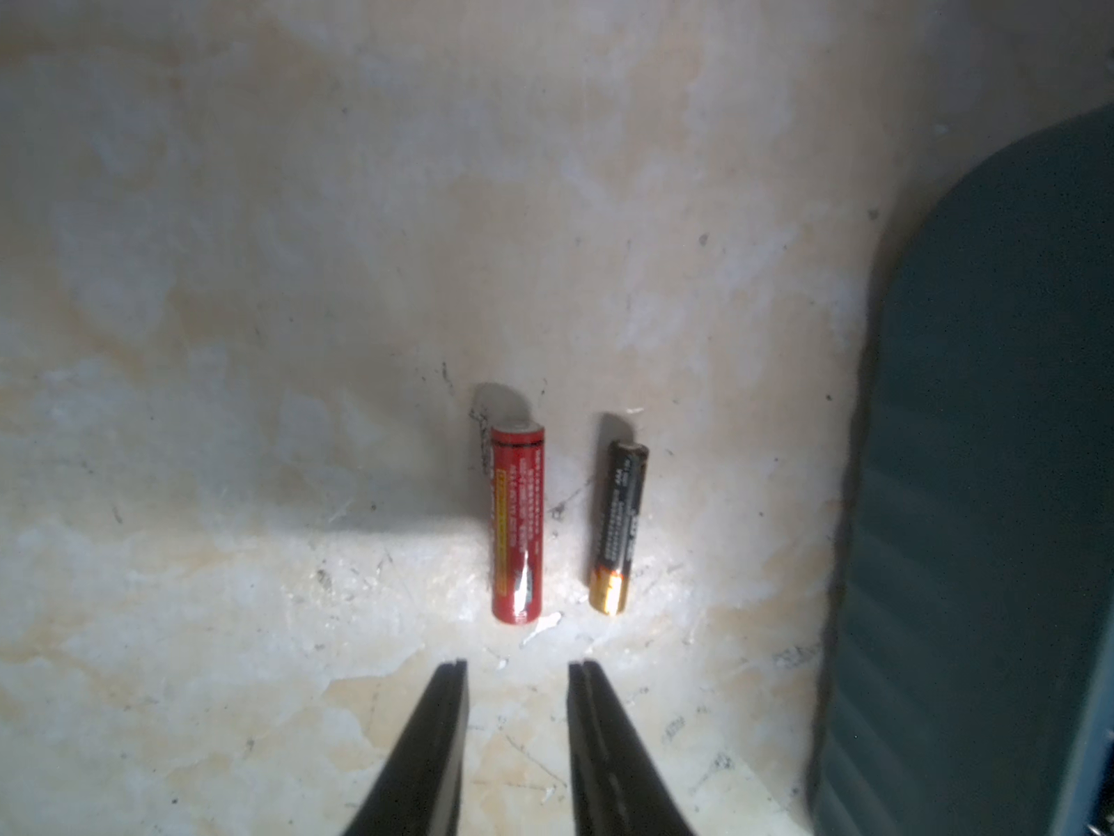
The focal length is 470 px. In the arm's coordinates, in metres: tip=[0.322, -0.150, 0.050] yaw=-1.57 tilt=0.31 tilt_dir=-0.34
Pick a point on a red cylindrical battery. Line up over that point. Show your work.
Red cylindrical battery: pixel (518, 524)
Where the gripper would land: (520, 616)
Gap right in the image ≈ 0.000 m
Gap up in the image ≈ 0.023 m
Image right, in the arm's axes = (cos(yaw), sin(yaw)) = (cos(-1.57), sin(-1.57)) = (0.001, -1.000)
Image up, in the arm's axes = (-sin(yaw), cos(yaw)) = (1.000, 0.001)
Move = gap right × image right + gap up × image up = 0.000 × (0.001, -1.000) + 0.023 × (1.000, 0.001) = (0.023, 0.000) m
Target = tip + move = (0.322, -0.150) + (0.023, 0.000) = (0.345, -0.150) m
Length of the move = √(0.023² + 0.000²) = 0.023 m
Already lined up (within 0.02 m)? 0.023 ≥ 0.02, so no
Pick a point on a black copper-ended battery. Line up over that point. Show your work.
Black copper-ended battery: pixel (618, 527)
Where the gripper would land: (520, 616)
Gap right in the image ≈ 0.026 m
Gap up in the image ≈ 0.019 m
Image right, in the arm's axes = (cos(yaw), sin(yaw)) = (cos(-1.57), sin(-1.57)) = (0.001, -1.000)
Image up, in the arm's axes = (-sin(yaw), cos(yaw)) = (1.000, 0.001)
Move = gap right × image right + gap up × image up = 0.026 × (0.001, -1.000) + 0.019 × (1.000, 0.001) = (0.019, -0.026) m
Target = tip + move = (0.322, -0.150) + (0.019, -0.026) = (0.341, -0.176) m
Length of the move = √(0.019² + (-0.026)²) = 0.032 m
Already lined up (within 0.02 m)? 0.032 ≥ 0.02, so no
